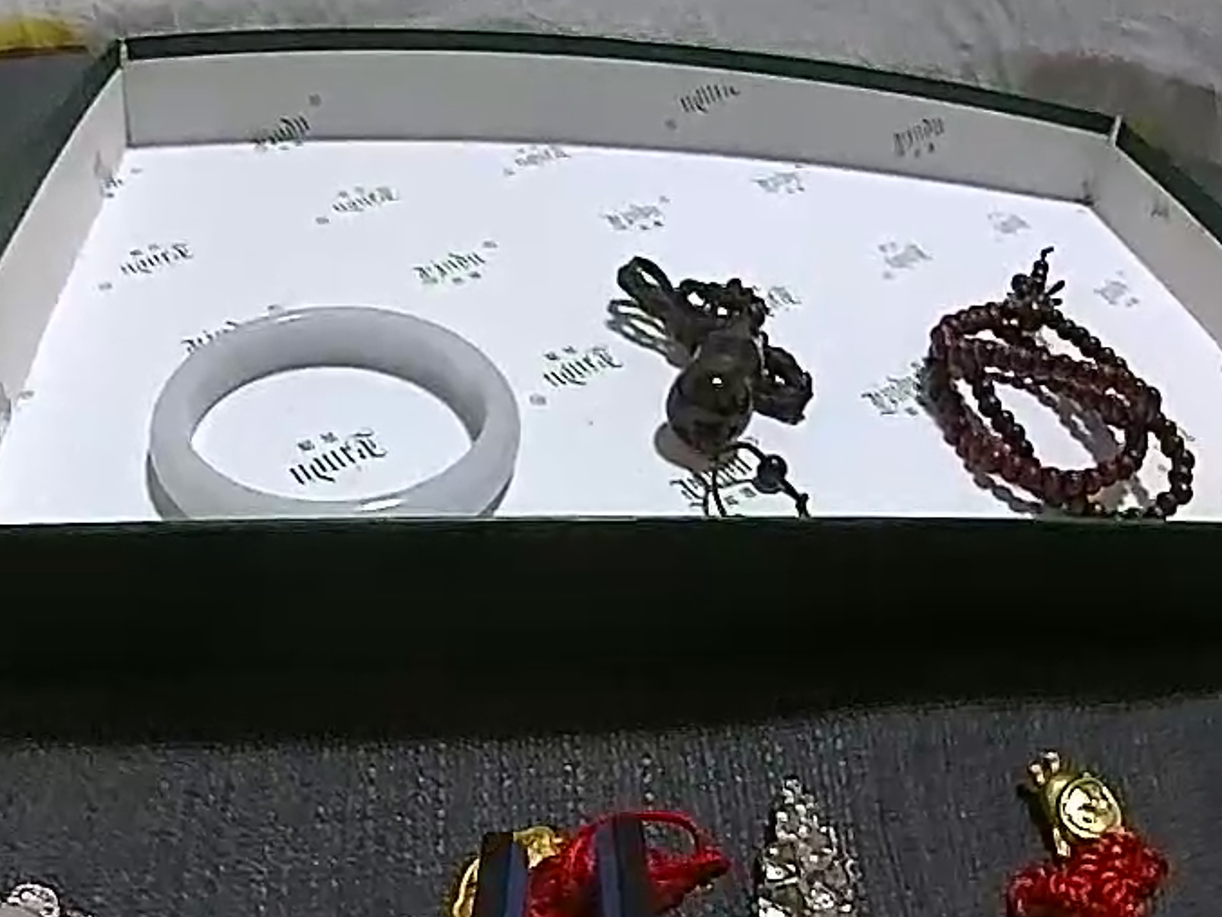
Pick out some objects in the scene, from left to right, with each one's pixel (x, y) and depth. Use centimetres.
white jade bangle: [420, 351], 21.8 cm
black cord necklace: [729, 375], 21.2 cm

